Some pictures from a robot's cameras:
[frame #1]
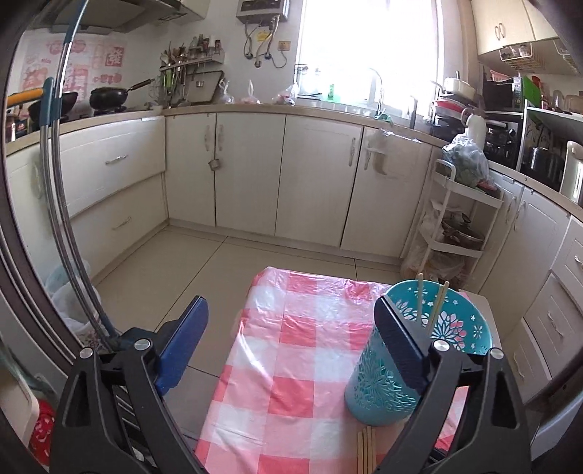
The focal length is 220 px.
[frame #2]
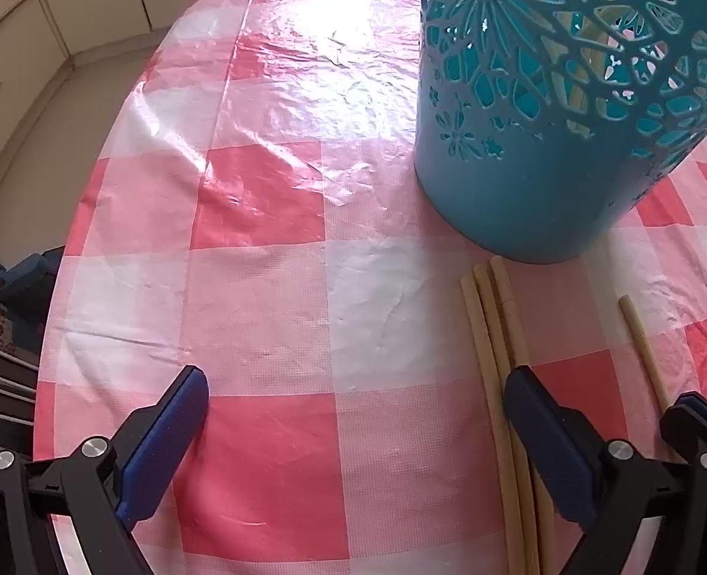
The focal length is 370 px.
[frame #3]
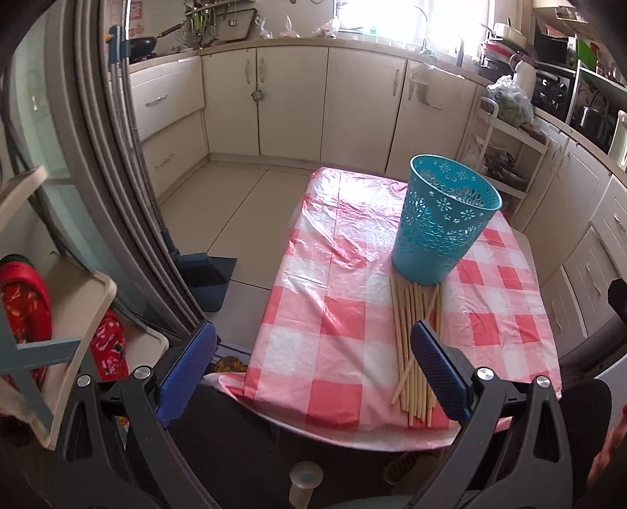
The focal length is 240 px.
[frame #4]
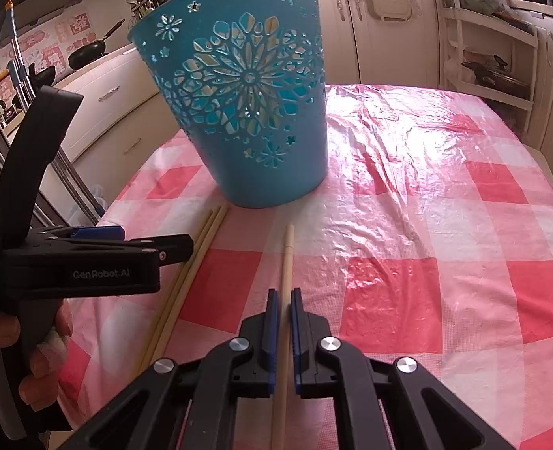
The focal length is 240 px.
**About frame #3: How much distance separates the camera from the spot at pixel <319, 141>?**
It's 121.3cm away.

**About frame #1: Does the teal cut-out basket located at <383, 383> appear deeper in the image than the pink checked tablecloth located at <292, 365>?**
No

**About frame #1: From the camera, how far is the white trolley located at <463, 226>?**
About 86.6cm.

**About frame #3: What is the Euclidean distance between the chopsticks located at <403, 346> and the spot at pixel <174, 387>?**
Approximately 26.5cm.

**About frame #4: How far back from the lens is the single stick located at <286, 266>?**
Roughly 14.5cm.

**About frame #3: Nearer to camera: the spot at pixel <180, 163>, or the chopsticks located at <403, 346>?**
the chopsticks located at <403, 346>

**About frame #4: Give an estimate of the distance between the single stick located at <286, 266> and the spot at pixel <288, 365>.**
My estimate is 5.9cm.

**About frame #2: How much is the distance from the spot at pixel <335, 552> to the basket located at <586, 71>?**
14.6cm or so.

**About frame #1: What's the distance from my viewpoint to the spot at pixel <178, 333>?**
It's 8.1cm away.

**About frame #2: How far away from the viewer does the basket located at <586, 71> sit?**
About 6.0cm.

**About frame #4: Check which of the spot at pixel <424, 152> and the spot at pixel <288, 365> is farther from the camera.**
The spot at pixel <424, 152>, I'd say.

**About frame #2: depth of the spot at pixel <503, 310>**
Depth: 13.2cm.

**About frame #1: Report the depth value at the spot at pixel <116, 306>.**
Roughly 74.4cm.

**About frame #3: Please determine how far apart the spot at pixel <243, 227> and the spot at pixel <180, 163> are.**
About 61.8cm apart.

